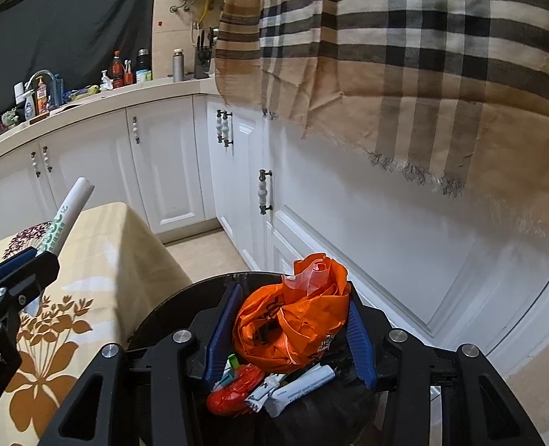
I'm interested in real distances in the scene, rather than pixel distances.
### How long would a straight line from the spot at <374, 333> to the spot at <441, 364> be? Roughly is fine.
Approx. 3 cm

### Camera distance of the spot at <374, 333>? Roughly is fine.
Approx. 8 cm

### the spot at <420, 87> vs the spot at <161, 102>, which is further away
The spot at <161, 102>

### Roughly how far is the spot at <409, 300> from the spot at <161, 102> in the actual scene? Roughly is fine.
Approx. 107 cm

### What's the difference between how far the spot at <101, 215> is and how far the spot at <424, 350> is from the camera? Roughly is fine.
Approx. 26 cm

